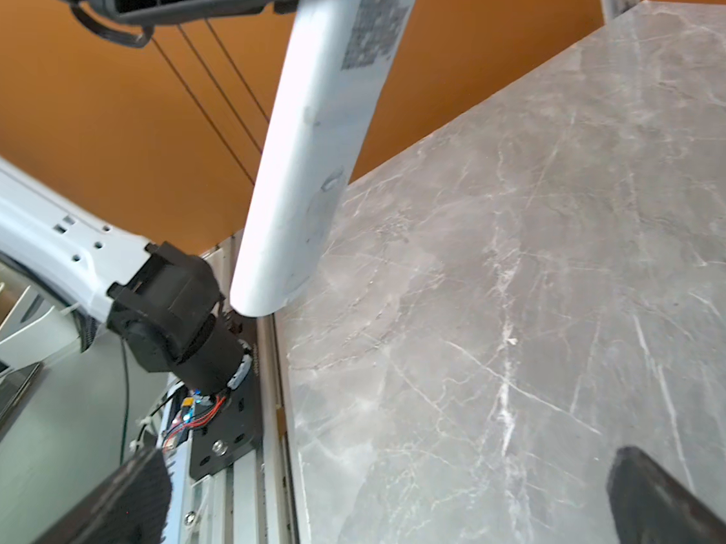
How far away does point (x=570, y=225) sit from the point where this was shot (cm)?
Roughly 40.2cm from the viewpoint.
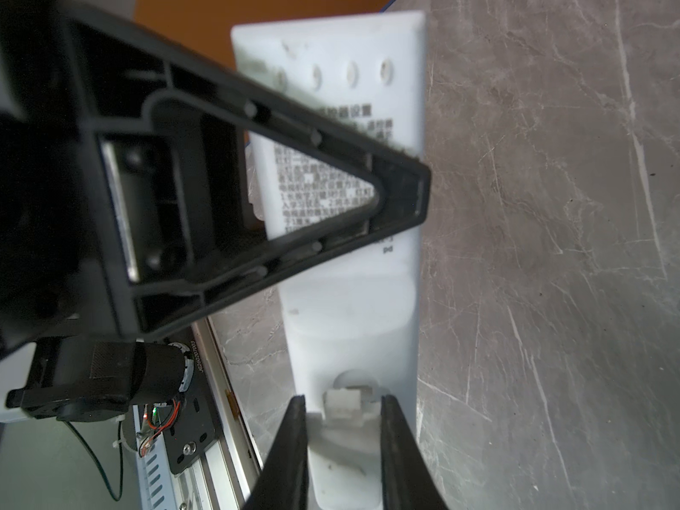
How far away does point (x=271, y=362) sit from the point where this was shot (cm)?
Roughly 33.7cm from the viewpoint.
